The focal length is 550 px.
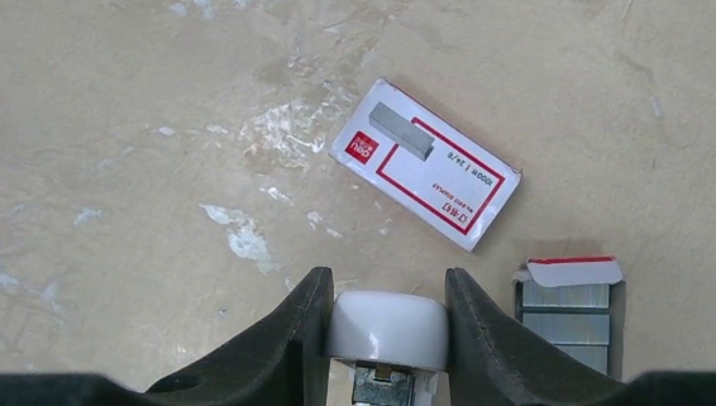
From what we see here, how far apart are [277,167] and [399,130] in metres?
0.056

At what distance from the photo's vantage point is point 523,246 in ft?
0.728

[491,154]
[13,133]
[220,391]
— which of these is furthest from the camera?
[13,133]

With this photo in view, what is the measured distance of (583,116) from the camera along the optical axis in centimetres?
22.0

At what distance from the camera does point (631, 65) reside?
0.717 ft

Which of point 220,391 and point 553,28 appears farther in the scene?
point 553,28

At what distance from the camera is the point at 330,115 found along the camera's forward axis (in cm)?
23.4

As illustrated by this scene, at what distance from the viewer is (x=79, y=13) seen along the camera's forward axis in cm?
25.1

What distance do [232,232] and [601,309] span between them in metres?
0.155

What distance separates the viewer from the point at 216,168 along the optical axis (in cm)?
24.0

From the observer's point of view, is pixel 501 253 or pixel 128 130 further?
pixel 128 130

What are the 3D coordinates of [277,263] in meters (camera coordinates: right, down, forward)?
(-0.034, 0.026, 0.236)

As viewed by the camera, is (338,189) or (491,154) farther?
(338,189)

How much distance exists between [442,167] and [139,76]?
0.138 meters

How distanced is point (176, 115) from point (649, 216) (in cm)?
20.3

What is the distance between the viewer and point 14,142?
0.253 metres

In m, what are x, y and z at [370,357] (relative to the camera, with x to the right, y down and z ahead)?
(0.003, 0.032, 0.114)

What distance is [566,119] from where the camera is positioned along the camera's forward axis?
0.726 feet

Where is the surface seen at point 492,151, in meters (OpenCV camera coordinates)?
(0.056, -0.021, 0.225)

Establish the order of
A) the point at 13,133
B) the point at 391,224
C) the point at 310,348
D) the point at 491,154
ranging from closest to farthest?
the point at 310,348
the point at 491,154
the point at 391,224
the point at 13,133

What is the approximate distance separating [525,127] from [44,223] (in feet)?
0.697

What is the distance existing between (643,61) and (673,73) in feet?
0.043

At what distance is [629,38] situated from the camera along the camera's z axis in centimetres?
21.9
